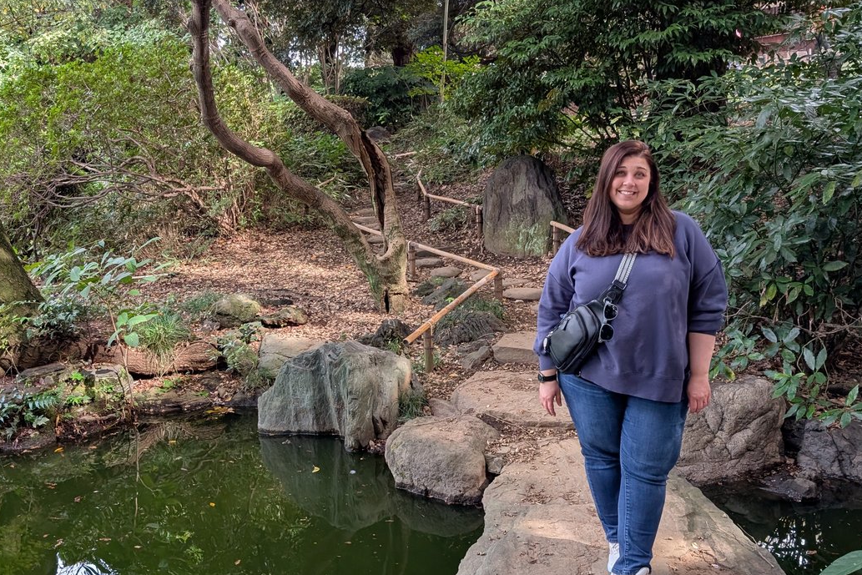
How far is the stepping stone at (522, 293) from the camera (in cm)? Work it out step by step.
Opposite edges: (502, 292), (541, 294)
Actual span ≈ 38.0 cm
Span in the image = √((541 - 502)² + (294 - 292)²) = 39 px
Focal length ≈ 760 px
Depth = focal length · actual span / span in the image = 760 · 38.0 / 39 = 740.5 cm
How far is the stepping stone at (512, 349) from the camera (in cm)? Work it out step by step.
Opposite edges: (491, 347), (533, 347)
Actual span ≈ 32.8 cm
Span in the image = 533 - 491 = 42 px
Depth = focal length · actual span / span in the image = 760 · 32.8 / 42 = 593.5 cm
